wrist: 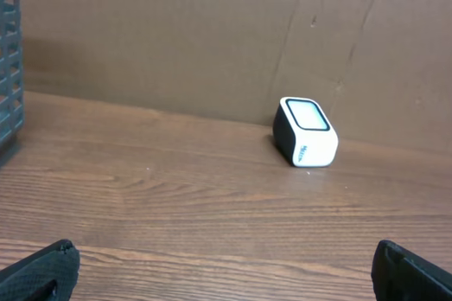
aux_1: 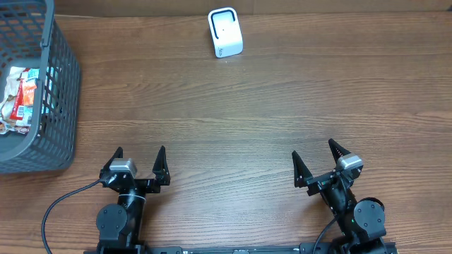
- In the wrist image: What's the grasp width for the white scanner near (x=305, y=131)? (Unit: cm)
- 11.7cm
